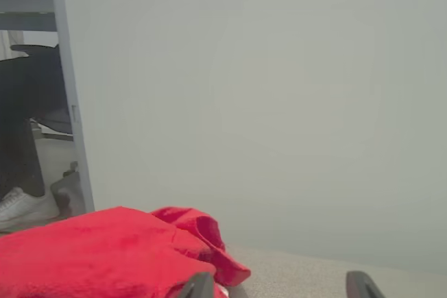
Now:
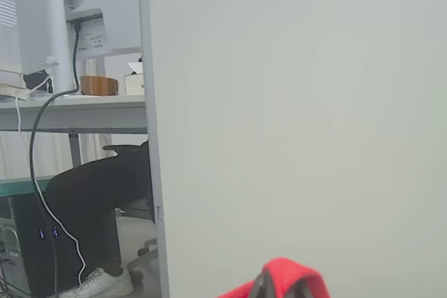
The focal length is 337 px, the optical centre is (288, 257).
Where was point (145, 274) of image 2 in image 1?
[71, 196]
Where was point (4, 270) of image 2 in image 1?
out of view
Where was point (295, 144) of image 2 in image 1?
[226, 35]
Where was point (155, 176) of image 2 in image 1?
[68, 68]
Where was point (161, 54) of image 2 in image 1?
out of view
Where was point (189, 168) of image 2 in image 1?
[107, 59]
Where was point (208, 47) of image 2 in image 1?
out of view
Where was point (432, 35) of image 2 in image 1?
out of view
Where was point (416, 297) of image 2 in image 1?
[346, 206]
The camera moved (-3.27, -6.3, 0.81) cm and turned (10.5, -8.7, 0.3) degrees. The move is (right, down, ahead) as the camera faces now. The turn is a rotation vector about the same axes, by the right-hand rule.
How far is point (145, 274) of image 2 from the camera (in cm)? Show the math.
In image 1: (71, 196)
Lens distortion: small
Without the rotation = (71, 196) rotated by (-10.5, 8.7, -0.3) degrees = (140, 262)
Shift in y = 262 - 274 = -12 px
Pixels from centre = 262 - 257 = 5 px
Depth = (focal length · move down - pixels from centre · move ahead) / shift = (337 · (-6.3) - 5 · 0.81) / (-12) = (-2123.1 - 4.05) / (-12) = -2127.15 / (-12) = 177.3 cm
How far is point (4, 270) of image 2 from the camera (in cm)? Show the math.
In image 1: out of view, so can't triangulate
Depth ≈ 140.9 cm
